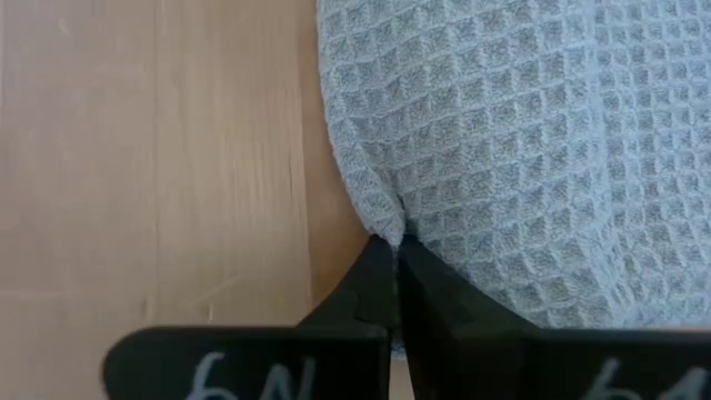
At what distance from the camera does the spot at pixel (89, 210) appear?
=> 10.6 centimeters
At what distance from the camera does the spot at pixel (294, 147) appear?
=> 11.3 centimeters
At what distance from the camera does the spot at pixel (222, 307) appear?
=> 10.6 centimeters
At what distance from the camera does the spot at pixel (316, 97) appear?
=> 11.6 centimeters
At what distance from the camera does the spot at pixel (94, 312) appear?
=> 10.3 centimeters
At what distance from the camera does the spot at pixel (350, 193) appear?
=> 11.1 centimeters
